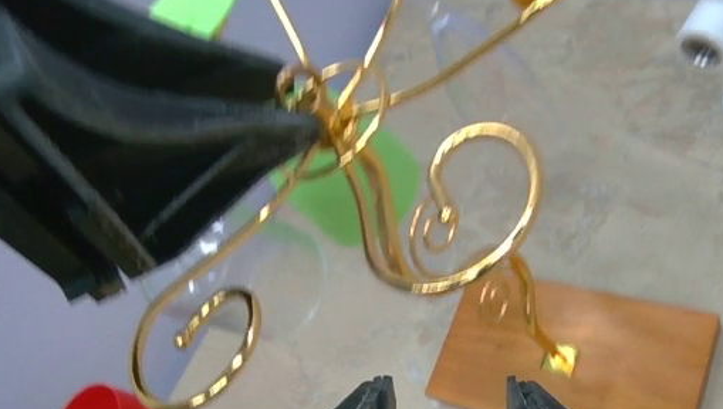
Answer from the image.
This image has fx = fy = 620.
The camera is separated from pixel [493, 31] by 71.1 cm.
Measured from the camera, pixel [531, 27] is 67.7 cm away.
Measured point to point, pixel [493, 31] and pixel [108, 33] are 57.2 cm apart.
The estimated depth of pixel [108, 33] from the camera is 20.7 cm.
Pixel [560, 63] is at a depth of 62.8 cm.
